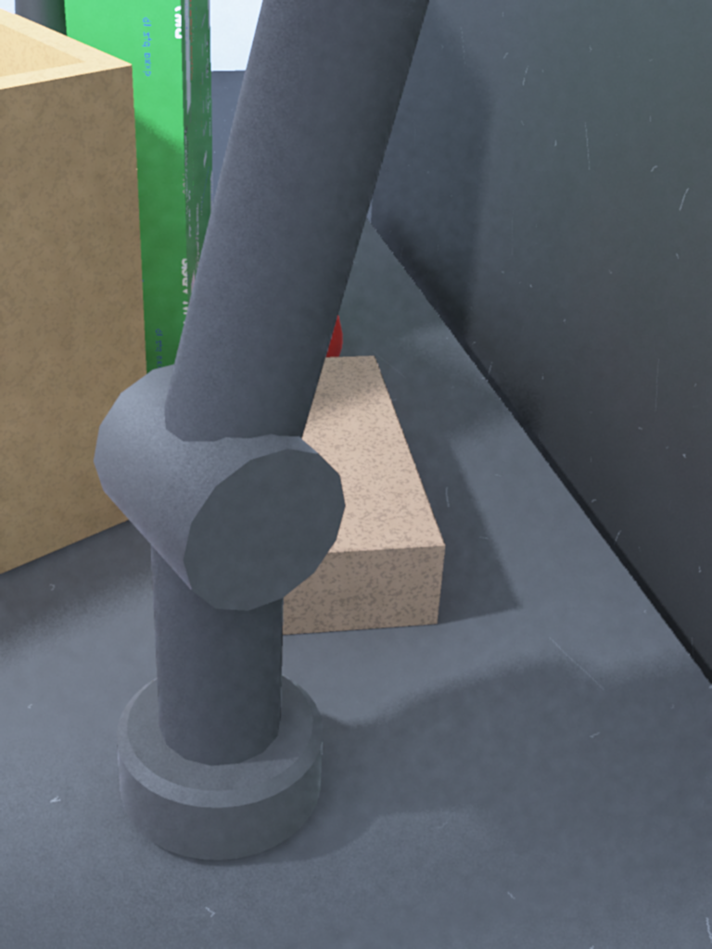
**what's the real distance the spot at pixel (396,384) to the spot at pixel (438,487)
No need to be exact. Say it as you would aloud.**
eleven centimetres

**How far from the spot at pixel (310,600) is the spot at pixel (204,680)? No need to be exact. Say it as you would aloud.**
thirteen centimetres

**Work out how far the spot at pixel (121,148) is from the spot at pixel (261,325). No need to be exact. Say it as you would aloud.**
twenty centimetres

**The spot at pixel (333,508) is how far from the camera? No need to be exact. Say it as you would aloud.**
forty-one centimetres

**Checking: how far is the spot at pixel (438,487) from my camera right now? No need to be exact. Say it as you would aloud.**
sixty-eight centimetres

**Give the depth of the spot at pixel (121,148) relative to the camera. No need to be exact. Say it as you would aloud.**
fifty-four centimetres

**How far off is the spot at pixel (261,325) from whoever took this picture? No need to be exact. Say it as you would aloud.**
thirty-eight centimetres

